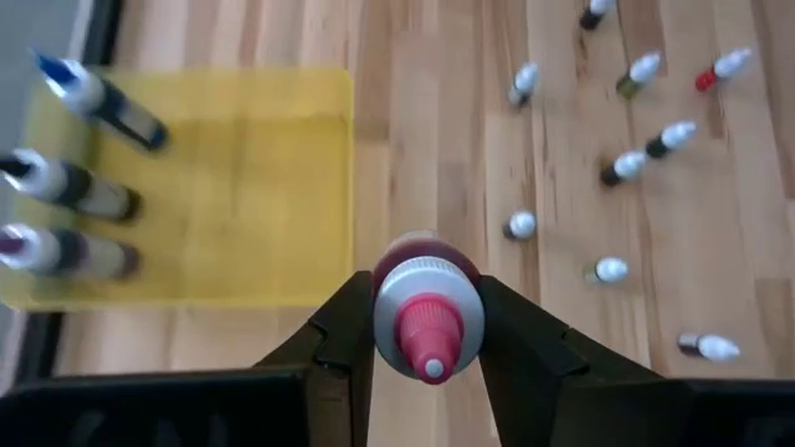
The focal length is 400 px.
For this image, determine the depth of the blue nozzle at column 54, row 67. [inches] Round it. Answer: 10 inches.
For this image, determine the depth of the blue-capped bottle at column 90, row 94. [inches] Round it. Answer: 11 inches.
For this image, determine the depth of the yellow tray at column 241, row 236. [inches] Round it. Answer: 14 inches.
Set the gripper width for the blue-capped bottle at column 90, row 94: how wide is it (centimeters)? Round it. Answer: Maybe 3 centimeters.
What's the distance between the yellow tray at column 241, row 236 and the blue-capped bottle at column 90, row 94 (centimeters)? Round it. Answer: I'd say 15 centimeters.
